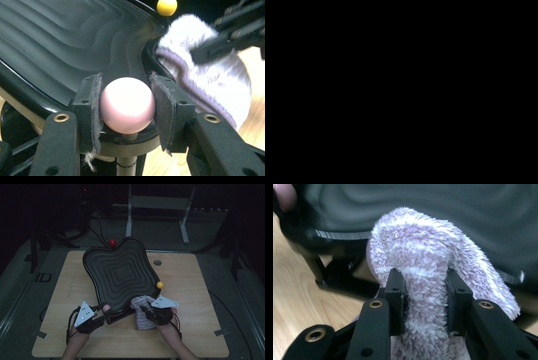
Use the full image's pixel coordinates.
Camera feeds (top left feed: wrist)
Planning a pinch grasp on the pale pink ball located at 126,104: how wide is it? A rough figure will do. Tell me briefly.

My estimate is 3 centimeters.

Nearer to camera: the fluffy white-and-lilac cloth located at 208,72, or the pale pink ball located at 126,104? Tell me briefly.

The pale pink ball is closest.

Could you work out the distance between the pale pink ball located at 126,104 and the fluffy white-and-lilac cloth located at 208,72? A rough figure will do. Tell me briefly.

It's about 15 centimeters.

